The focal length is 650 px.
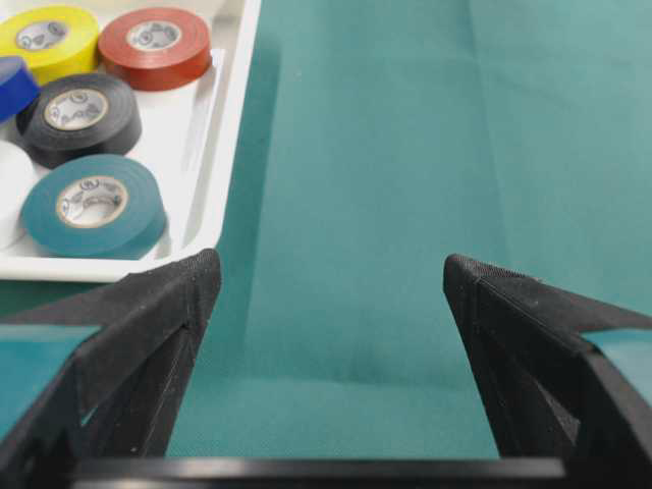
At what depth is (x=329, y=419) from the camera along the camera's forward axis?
0.291 metres

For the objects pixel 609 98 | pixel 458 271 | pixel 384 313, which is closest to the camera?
pixel 458 271

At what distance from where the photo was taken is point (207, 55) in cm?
44.3

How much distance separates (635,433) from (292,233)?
0.285 metres

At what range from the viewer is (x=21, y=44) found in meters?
0.435

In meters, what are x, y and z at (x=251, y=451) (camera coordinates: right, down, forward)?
(-0.028, 0.092, 0.281)

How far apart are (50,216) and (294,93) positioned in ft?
0.595

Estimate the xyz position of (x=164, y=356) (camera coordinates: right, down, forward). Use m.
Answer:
(-0.032, 0.025, 0.139)

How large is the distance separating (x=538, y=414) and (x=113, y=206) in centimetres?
29.2

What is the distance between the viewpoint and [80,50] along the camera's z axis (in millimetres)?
430

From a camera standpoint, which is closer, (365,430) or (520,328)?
(520,328)

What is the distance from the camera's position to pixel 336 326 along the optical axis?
0.322 meters

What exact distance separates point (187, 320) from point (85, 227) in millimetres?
216

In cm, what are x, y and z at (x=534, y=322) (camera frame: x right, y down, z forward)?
(3.6, 1.4, 10.7)

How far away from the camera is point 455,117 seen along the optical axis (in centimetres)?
42.4

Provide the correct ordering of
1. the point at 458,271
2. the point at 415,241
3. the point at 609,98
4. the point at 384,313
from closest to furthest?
the point at 458,271, the point at 384,313, the point at 415,241, the point at 609,98

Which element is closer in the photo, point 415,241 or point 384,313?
point 384,313

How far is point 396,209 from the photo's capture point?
372mm

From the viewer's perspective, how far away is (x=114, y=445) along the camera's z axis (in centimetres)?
12.5

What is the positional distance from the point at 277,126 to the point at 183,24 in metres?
0.108

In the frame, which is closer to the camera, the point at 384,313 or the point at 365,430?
the point at 365,430

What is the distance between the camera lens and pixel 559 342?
9.7cm

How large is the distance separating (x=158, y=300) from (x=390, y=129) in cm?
31.4
